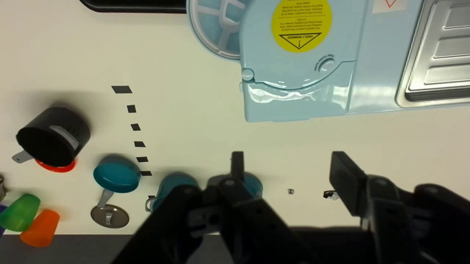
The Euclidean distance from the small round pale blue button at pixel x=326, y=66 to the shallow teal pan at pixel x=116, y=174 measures 60.7 cm.
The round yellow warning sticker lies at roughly 29.7 cm from the camera.
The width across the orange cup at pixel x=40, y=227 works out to 7.6 cm.
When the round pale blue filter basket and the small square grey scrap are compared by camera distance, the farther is the small square grey scrap.
